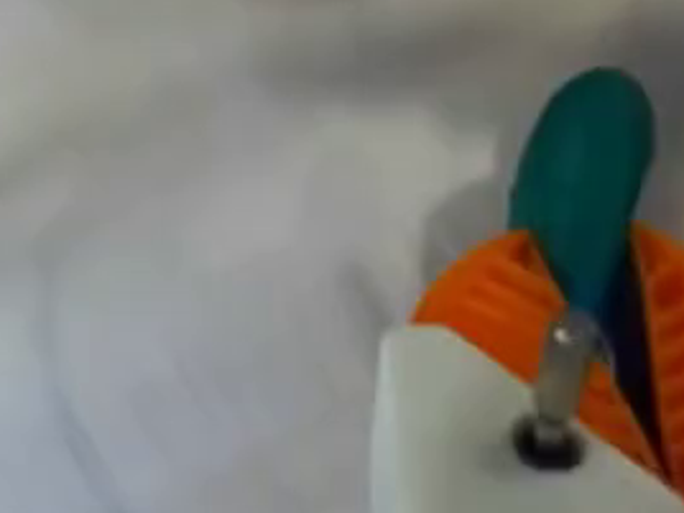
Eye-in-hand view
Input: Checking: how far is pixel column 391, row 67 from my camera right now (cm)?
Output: 33.6 centimeters
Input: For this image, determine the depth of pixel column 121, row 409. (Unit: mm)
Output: 365 millimeters
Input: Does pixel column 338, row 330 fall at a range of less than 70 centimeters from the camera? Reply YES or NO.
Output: YES
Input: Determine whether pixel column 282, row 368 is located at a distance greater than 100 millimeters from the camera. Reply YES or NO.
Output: YES
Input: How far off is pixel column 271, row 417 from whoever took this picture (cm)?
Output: 35.7 centimeters
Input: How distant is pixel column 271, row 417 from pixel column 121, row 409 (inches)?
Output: 2.4 inches
